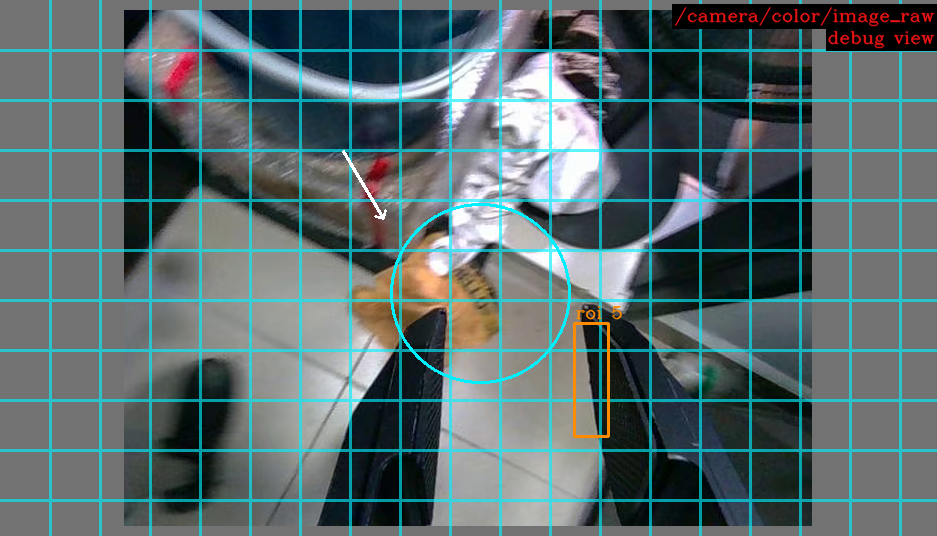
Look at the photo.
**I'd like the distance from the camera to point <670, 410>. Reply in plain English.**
Roughly 0.073 m from the viewpoint.

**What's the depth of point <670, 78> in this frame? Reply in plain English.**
Somewhere near 0.421 m.

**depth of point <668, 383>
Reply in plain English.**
I'd say 0.078 m.

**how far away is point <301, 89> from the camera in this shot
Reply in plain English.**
Somewhere near 0.260 m.

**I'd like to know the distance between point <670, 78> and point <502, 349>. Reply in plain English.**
Approximately 0.454 m.

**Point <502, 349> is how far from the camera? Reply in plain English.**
Depth: 0.708 m.

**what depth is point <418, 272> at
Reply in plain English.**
I'd estimate 0.636 m.

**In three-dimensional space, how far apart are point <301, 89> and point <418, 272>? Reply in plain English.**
I'd say 0.395 m.

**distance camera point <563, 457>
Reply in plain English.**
It's about 0.709 m away.

